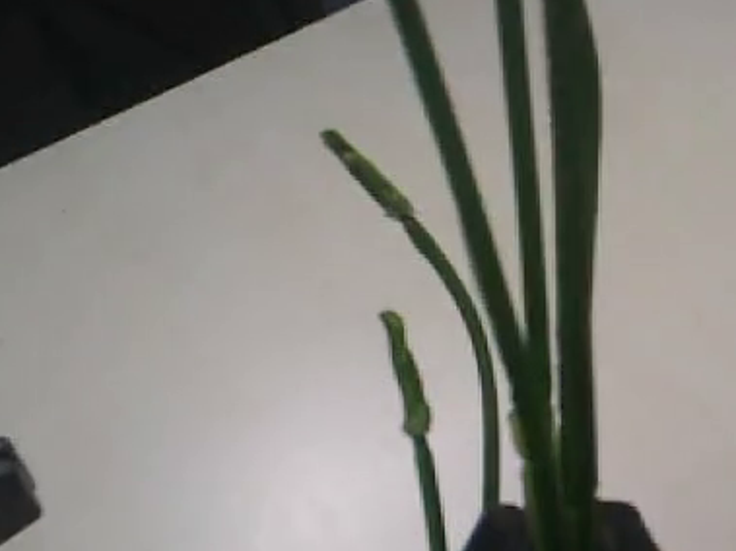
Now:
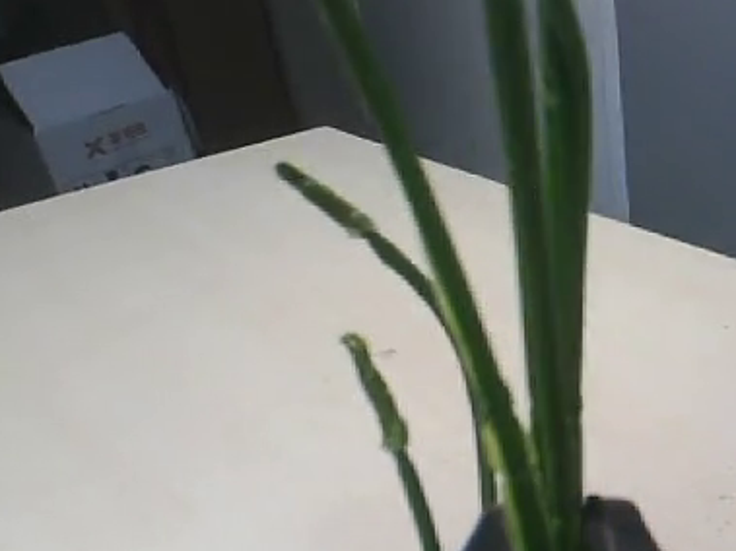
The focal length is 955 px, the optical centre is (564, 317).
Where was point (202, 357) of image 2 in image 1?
[633, 221]
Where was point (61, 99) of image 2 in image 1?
out of view
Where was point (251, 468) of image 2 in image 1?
[734, 357]
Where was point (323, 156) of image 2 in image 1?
out of view
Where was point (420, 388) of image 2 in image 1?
out of view
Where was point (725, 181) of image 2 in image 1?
out of view
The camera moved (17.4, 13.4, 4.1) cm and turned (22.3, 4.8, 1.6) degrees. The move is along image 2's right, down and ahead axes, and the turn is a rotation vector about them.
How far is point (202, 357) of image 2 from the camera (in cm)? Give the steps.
In image 1: (633, 221)
Lens distortion: small
Corrected for the turn = (633, 221) rotated by (-22.3, -4.8, -1.6) degrees = (556, 600)
Shift in x = 556 - 202 = 354 px
Pixels from centre = 556 - 564 = -8 px
Depth = (focal length · move right - pixels from centre · move ahead) / shift = (955 · 17.4 - (-8) · 4.1) / 354 = (16617 - (-32.8)) / 354 = 16649.8 / 354 = 47.0 cm
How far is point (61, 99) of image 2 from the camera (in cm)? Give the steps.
In image 1: out of view, so can't triangulate
Depth ≈ 134.7 cm
